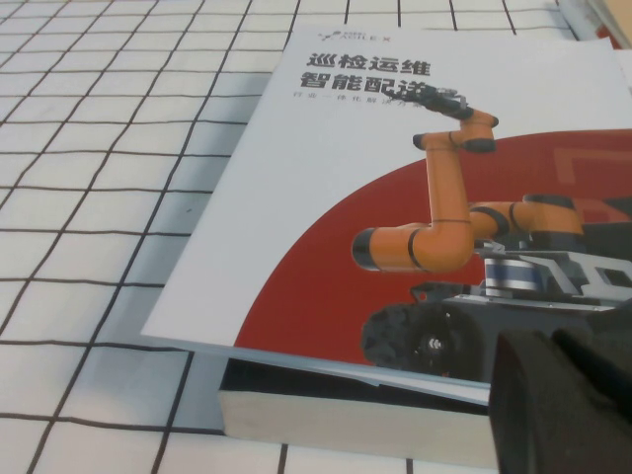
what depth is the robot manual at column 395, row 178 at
Around 274 millimetres
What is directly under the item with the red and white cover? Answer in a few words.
A thick book
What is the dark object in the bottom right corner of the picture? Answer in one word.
Gripper
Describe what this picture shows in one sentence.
A brochure with an orange robot arm and Chinese text on its cover lies on top of a thick book on a white surface with a black grid, with part of a dark gripper in the corner.
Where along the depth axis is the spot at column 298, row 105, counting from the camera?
Around 328 millimetres
